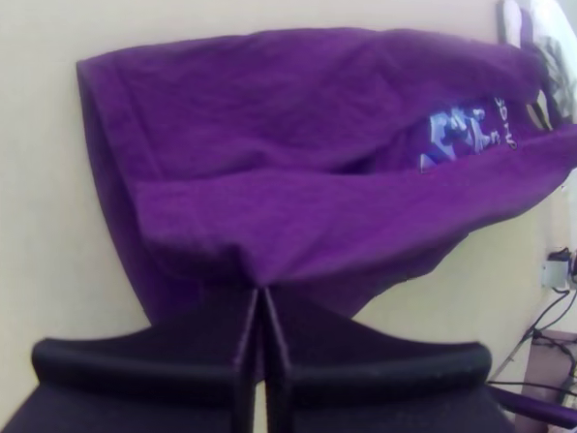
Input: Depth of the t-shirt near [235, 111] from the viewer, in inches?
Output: 8 in
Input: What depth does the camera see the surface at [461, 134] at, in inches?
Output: 12 in
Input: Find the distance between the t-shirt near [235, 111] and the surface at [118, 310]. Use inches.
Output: 6 in
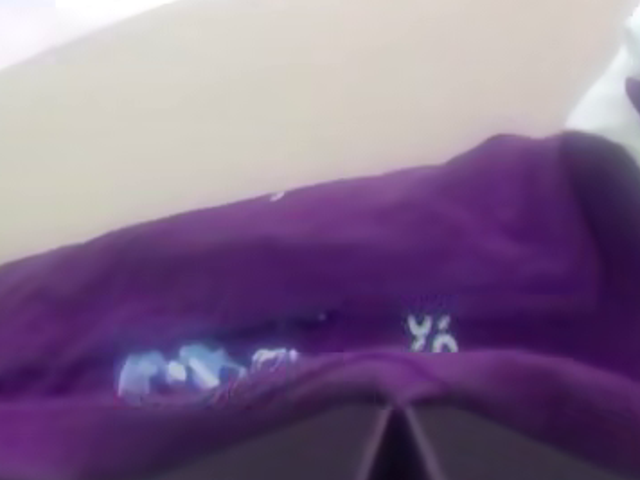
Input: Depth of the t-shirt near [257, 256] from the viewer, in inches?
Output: 13 in
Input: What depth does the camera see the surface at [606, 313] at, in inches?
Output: 10 in
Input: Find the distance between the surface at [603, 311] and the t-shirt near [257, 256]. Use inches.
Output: 7 in
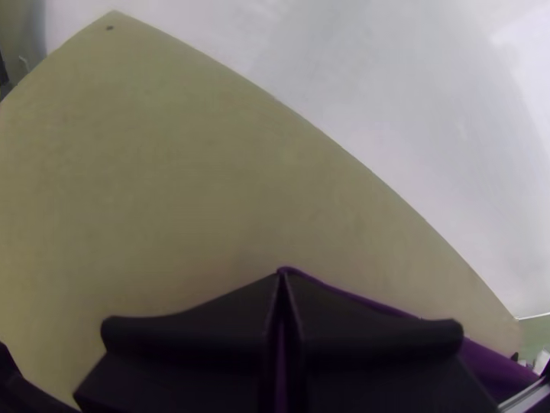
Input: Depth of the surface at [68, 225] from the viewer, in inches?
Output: 5 in
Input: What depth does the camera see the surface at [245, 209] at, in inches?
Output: 7 in
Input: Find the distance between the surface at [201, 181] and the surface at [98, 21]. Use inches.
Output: 8 in
